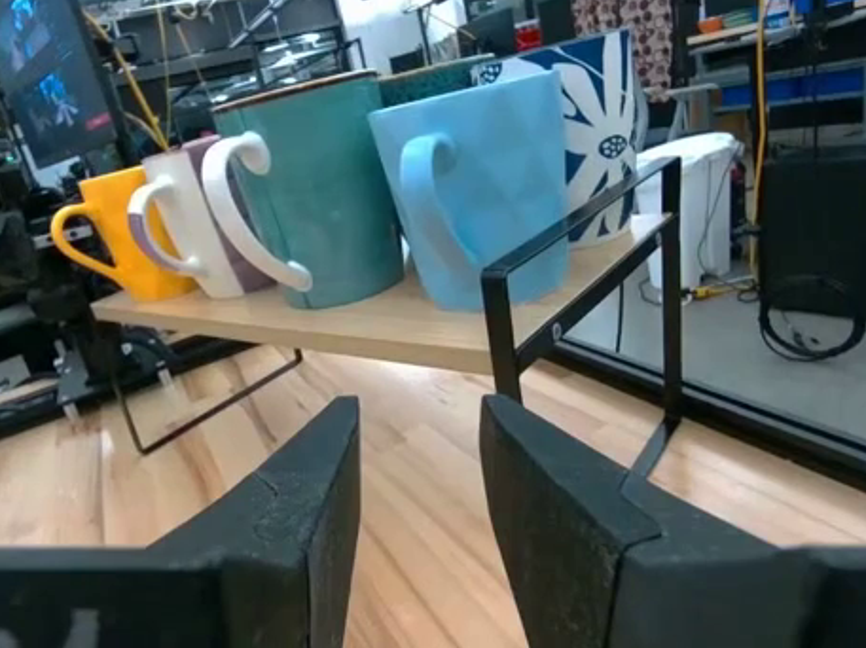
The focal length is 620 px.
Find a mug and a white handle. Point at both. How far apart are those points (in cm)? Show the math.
Mug: at (324, 249), depth: about 33.7 cm
White handle: at (287, 271), depth: about 33.3 cm
Difference in the image plane: about 2.4 cm
Depth difference = 33.7 - 33.3 = 0.4 cm
Total distance = sqrt(difference in the image plane^2 + depth difference^2) = sqrt(2.4^2 + 0.4^2) = 2.4 cm
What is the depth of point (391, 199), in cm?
35.1
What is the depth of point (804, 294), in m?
2.075
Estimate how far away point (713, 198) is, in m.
2.559
